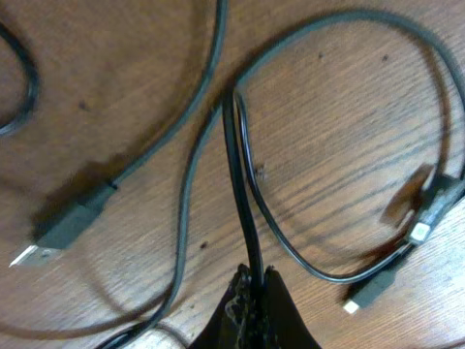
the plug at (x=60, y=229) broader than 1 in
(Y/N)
N
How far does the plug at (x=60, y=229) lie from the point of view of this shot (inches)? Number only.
5.1
